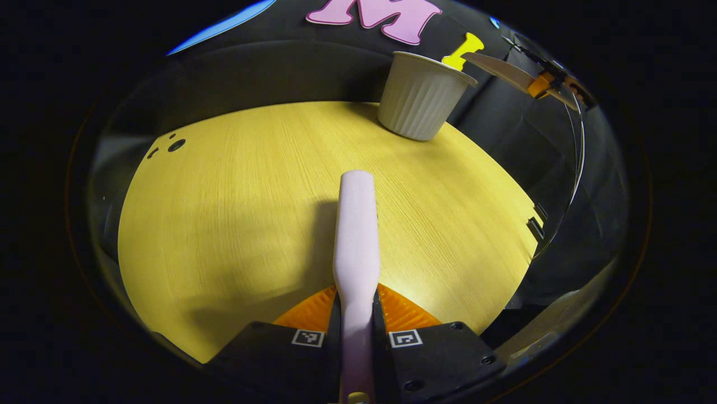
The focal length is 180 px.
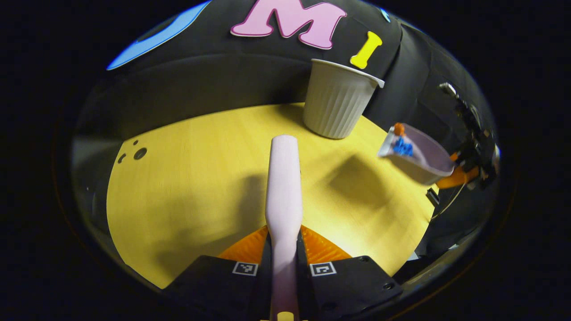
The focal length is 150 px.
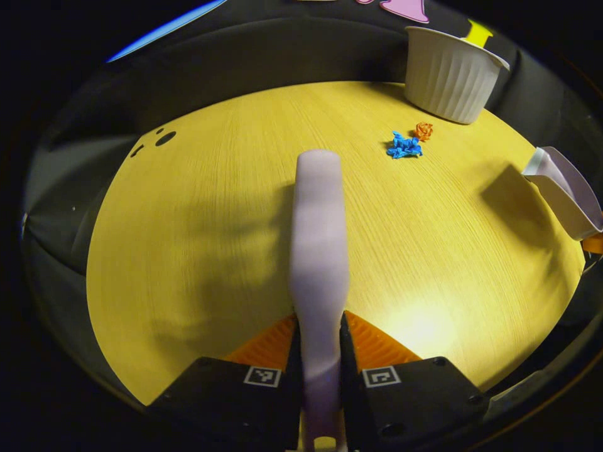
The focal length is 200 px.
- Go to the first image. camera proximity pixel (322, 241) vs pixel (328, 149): Pixel (322, 241)
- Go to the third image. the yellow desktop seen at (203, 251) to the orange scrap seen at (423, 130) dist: 332 millimeters
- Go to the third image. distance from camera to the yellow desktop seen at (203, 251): 185 millimeters
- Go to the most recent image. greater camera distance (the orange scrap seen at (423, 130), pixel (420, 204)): The orange scrap seen at (423, 130)
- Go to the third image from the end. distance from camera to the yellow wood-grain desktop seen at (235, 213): 158 millimeters
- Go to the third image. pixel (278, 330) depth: 106 millimeters
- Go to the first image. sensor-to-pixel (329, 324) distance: 82 millimeters
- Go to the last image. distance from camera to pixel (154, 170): 264 millimeters
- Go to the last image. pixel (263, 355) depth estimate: 80 millimeters
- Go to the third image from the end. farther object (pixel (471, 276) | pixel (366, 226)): Pixel (471, 276)
